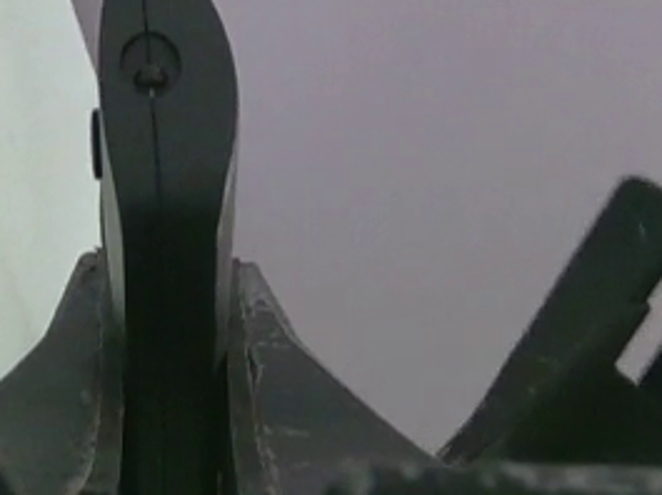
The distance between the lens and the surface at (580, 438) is 26.9 cm.
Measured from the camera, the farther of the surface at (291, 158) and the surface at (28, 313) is the surface at (291, 158).
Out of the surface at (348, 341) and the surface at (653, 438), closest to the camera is the surface at (653, 438).
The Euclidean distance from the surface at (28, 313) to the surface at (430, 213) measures 37.0 cm.
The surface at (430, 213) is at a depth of 81.8 cm.
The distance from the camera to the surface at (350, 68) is 77.1 cm.
